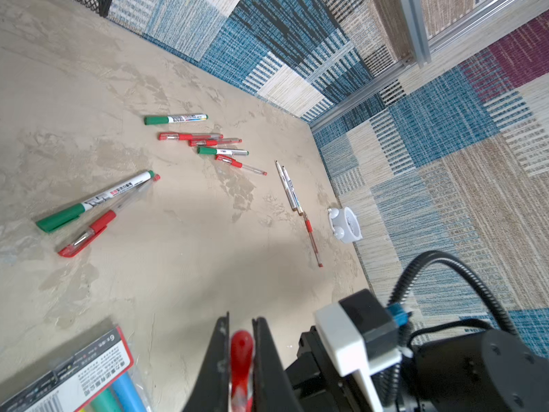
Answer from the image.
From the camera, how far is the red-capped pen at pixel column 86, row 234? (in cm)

22.3 centimetres

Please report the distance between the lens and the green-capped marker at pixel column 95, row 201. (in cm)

23.8 centimetres

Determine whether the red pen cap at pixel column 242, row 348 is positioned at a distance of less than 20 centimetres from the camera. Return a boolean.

true

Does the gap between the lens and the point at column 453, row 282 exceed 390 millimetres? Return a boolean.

true

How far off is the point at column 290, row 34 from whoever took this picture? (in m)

0.556 metres

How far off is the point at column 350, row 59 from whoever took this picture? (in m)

0.715 metres

